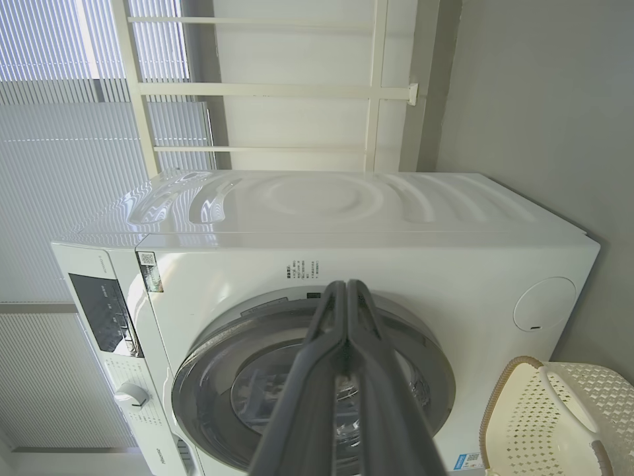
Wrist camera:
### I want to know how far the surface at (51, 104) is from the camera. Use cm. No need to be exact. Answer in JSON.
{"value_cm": 110}

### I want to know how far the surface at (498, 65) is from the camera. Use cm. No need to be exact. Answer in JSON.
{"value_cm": 72}

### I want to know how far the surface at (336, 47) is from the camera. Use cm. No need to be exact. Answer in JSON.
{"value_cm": 101}

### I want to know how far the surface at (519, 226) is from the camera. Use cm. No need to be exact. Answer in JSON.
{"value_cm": 46}

